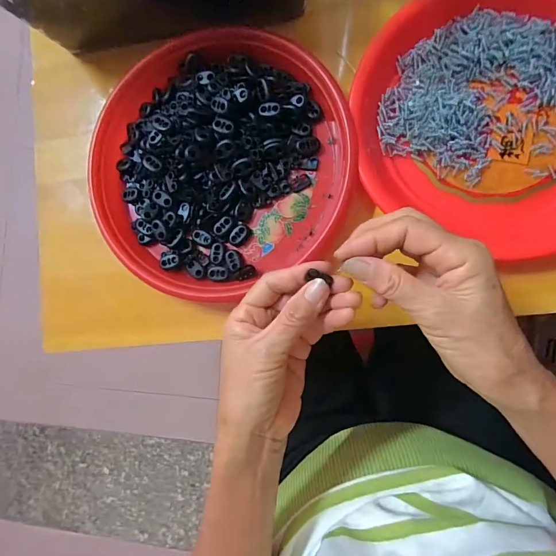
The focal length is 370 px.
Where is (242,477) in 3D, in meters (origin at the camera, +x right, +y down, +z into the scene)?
(-0.024, 0.136, 0.250)

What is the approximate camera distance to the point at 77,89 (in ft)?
1.411

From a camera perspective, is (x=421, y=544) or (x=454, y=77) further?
(x=454, y=77)

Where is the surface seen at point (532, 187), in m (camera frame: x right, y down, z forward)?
(0.210, -0.075, 0.304)

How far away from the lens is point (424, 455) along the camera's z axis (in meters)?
0.325

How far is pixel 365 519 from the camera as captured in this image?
0.926 ft

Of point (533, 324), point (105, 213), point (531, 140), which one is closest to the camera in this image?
point (531, 140)

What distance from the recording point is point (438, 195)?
1.033 feet

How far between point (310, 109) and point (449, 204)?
14.9 centimetres

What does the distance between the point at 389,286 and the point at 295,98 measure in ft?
0.687

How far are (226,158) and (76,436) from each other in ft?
2.924

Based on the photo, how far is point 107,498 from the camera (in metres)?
0.884

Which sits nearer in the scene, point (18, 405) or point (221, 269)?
point (221, 269)

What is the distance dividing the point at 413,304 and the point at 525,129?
0.677ft

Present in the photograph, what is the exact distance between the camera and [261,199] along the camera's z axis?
13.12 inches

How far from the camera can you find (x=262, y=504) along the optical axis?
0.864ft

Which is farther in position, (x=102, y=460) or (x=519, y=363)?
(x=102, y=460)

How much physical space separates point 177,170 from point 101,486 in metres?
0.890

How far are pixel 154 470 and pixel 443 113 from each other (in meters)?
0.927

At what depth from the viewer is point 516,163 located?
0.305 metres

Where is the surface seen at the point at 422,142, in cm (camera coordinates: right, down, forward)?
(12.3, -11.6, 31.3)

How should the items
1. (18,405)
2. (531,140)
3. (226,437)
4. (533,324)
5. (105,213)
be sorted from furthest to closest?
1. (18,405)
2. (533,324)
3. (105,213)
4. (531,140)
5. (226,437)

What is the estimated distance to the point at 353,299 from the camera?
0.237 metres
